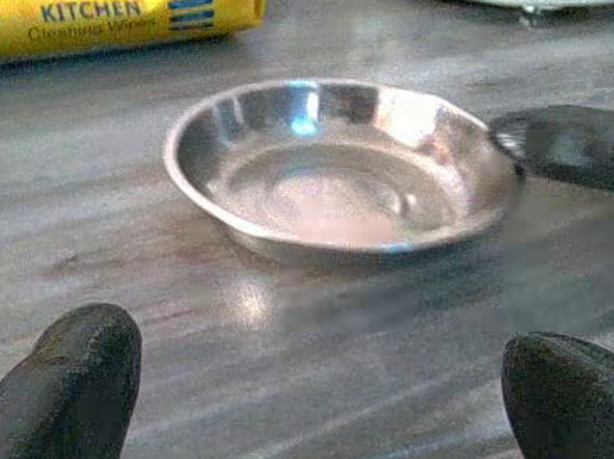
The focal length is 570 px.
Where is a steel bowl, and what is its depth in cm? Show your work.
Location: (349, 168)
Endpoints: (169, 169), (515, 165)
Size in the image = √((515 − 169)² + (169 − 165)²) = 346 px
True size ≈ 15.9 cm
Depth = focal length × true size / size in the image = 570 × 15.9 / 346 = 26.2 cm
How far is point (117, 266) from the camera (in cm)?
22.3
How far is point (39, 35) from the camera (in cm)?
35.4
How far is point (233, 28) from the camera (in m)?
0.41
